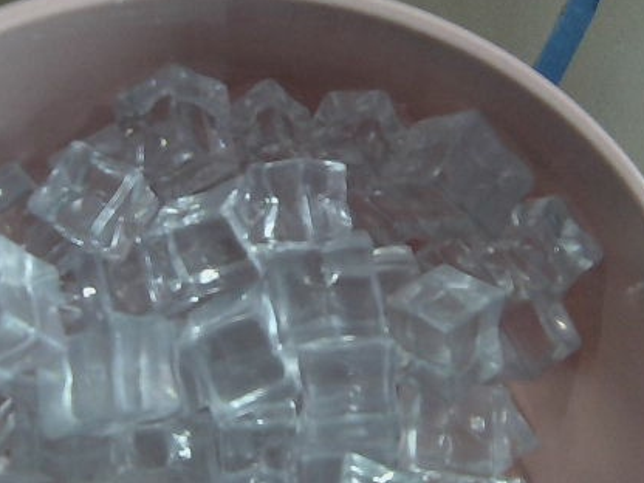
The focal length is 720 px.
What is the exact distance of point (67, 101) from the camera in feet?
0.523

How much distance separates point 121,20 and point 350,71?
2.11 inches

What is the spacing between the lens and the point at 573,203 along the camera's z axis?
0.152 metres

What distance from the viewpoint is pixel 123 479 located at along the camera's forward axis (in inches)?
6.97

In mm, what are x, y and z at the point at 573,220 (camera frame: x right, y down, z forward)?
(55, -5, 157)

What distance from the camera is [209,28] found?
0.443 feet

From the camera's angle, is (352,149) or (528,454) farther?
(528,454)

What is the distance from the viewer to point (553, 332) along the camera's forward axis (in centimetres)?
18.0

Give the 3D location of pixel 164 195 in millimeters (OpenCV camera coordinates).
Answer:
(-36, -11, 166)

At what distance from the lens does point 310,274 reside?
0.166 metres

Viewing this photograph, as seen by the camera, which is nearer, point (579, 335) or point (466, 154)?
point (466, 154)

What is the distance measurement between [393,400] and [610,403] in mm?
52

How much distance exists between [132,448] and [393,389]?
64 millimetres

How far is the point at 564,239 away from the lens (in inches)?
6.28

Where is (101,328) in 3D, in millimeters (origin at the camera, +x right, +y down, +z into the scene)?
(-49, 19, 160)

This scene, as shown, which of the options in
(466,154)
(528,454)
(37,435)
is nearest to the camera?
(466,154)

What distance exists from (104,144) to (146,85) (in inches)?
0.67

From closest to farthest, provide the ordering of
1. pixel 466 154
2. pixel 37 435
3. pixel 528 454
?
pixel 466 154, pixel 37 435, pixel 528 454

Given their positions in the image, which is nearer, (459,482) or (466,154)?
(466,154)

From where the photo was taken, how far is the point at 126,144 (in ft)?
0.547

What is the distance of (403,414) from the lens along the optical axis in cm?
17.7

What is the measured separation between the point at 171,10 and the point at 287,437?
4.07 inches
